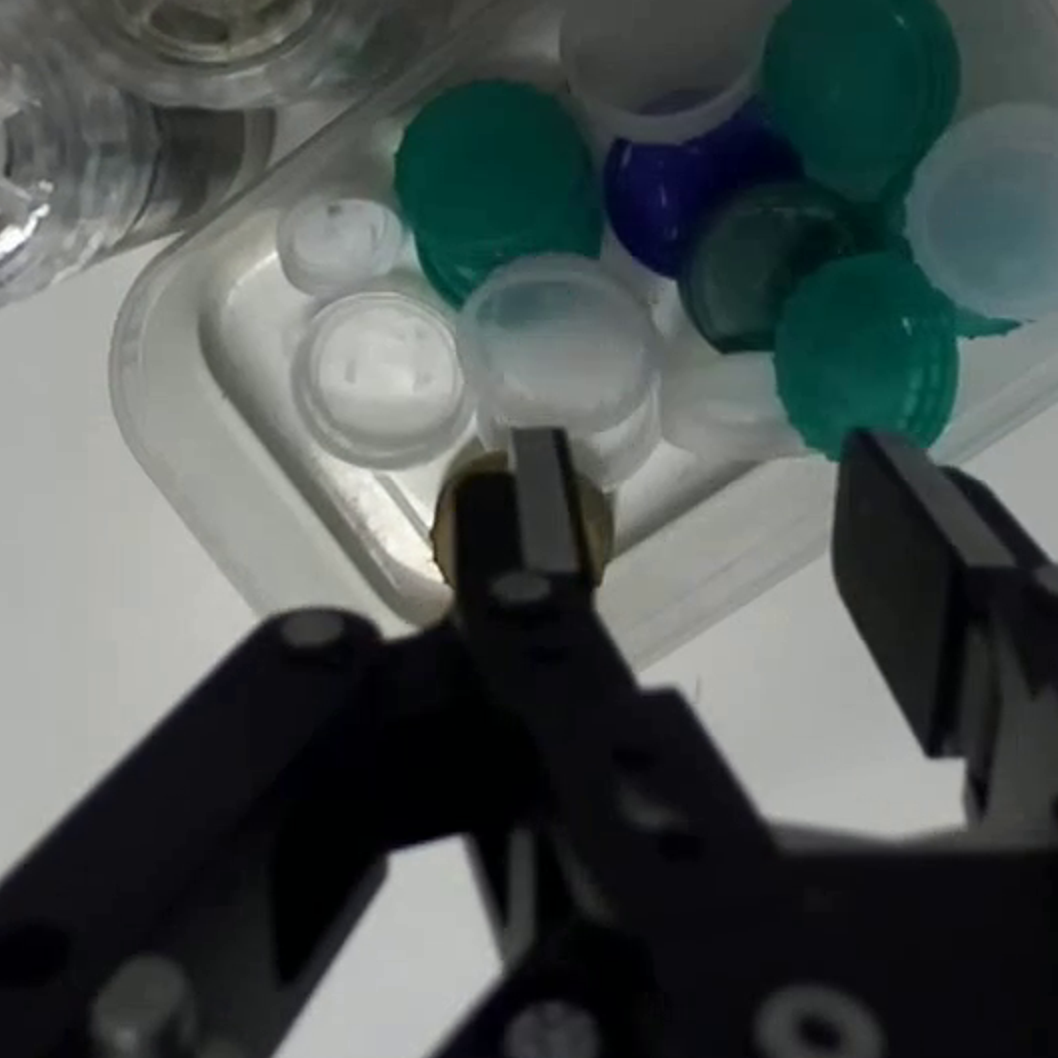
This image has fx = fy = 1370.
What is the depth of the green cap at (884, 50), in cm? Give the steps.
True span ~ 3.9 cm
Edges: (793, 142), (935, 0)
Span in pixels = sqrt((935 - 793)**2 + (142 - 0)**2) = 201 px
Distance from the camera = focal length * true span / span in pixels = 1370 * 3.9 / 201 = 26.6 cm
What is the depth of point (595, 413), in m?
0.30
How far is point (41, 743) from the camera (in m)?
0.33
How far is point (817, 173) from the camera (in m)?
0.28
